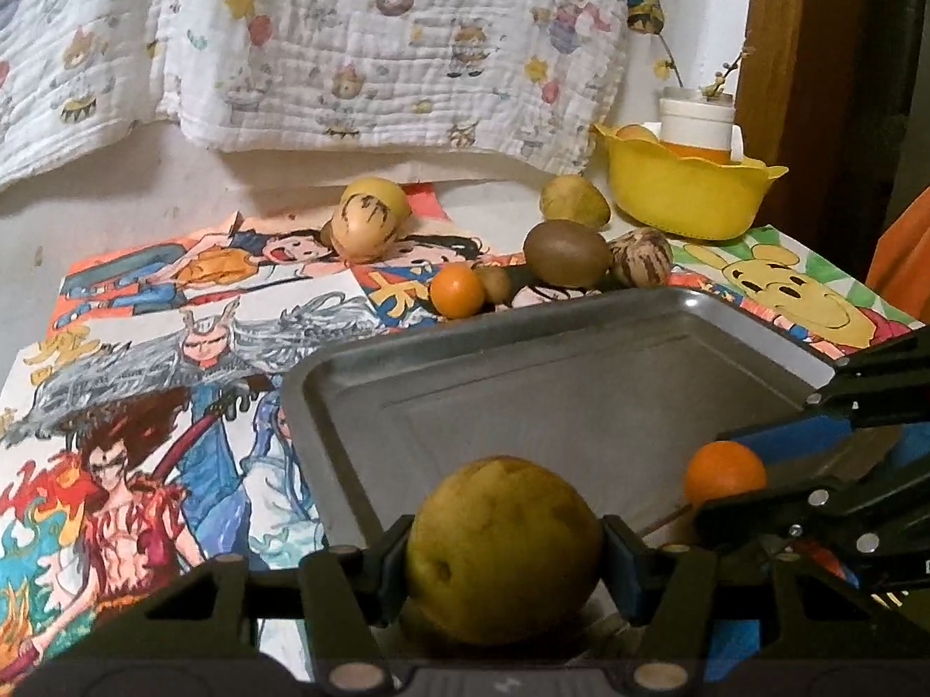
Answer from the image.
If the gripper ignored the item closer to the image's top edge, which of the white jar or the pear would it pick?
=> The pear
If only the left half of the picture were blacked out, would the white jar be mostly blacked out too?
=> No
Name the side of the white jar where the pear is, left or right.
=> Left
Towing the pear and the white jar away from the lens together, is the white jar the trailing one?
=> No
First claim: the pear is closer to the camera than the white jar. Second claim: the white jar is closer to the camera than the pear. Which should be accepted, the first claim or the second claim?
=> The first claim
